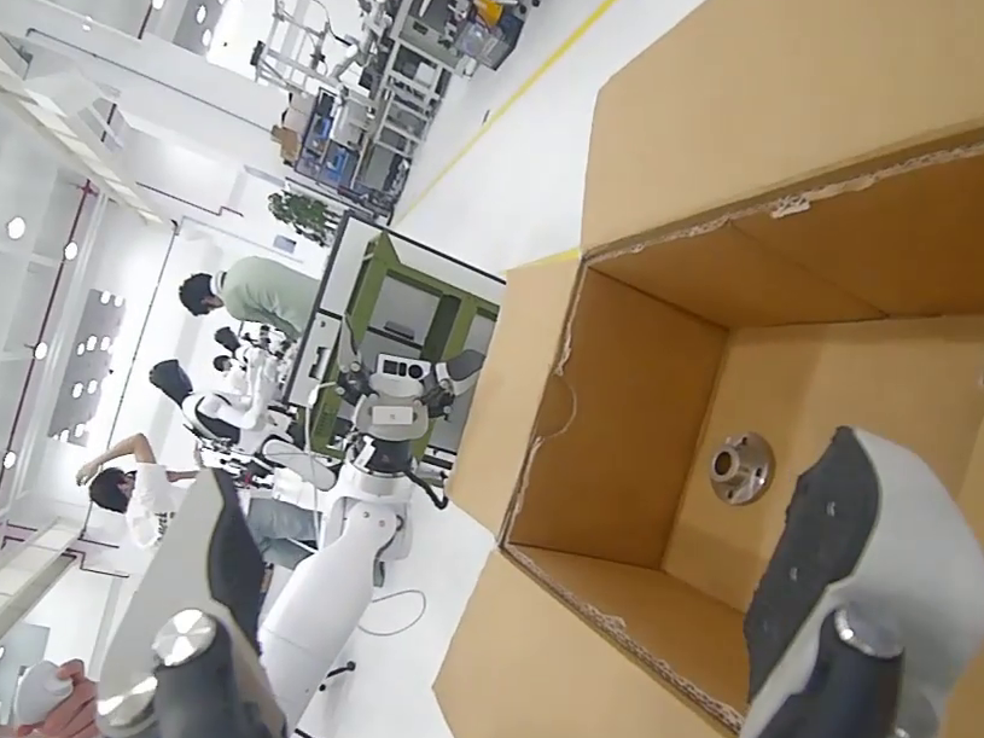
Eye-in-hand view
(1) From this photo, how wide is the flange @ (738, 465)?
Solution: About 4.9 cm, judging by the image.
